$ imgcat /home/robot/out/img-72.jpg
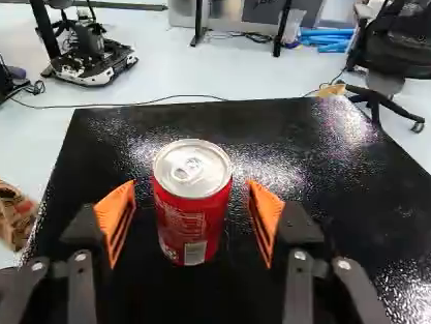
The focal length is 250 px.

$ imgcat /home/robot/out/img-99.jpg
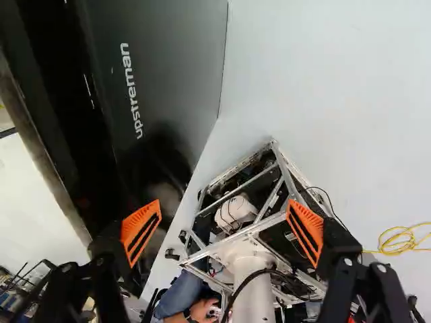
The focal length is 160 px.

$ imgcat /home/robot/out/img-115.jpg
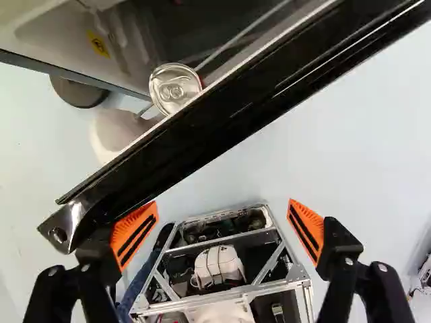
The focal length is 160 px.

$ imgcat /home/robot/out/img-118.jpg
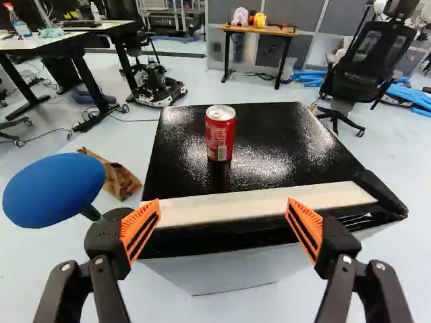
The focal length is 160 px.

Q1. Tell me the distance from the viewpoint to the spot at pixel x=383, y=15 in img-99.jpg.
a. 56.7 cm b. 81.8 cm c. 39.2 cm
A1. a. 56.7 cm

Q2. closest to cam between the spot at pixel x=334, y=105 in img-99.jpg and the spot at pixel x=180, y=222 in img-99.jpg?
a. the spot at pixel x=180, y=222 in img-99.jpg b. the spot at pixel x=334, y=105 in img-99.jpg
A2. b. the spot at pixel x=334, y=105 in img-99.jpg

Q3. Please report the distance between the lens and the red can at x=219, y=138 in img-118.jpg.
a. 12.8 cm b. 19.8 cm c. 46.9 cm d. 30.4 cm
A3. d. 30.4 cm

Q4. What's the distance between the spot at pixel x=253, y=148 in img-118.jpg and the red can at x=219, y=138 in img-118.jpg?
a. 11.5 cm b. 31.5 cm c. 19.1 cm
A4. a. 11.5 cm

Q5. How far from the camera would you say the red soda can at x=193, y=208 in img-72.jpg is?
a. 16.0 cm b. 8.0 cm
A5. a. 16.0 cm

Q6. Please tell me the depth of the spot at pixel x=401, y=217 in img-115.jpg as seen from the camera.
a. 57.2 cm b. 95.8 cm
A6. b. 95.8 cm

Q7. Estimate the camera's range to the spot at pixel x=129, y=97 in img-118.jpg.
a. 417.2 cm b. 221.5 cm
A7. b. 221.5 cm

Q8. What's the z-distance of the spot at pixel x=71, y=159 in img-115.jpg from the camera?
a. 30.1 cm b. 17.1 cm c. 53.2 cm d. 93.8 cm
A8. d. 93.8 cm

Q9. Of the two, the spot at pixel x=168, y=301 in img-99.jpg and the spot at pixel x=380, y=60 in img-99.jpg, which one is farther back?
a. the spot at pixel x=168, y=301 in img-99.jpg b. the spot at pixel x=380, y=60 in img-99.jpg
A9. a. the spot at pixel x=168, y=301 in img-99.jpg

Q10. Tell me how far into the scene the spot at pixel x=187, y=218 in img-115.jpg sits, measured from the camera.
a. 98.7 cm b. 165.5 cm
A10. a. 98.7 cm

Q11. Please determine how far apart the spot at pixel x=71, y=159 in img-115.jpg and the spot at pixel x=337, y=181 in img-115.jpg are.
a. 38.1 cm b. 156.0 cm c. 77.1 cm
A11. b. 156.0 cm

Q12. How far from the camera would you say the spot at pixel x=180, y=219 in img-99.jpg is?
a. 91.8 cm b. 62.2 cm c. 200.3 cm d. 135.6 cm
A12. d. 135.6 cm

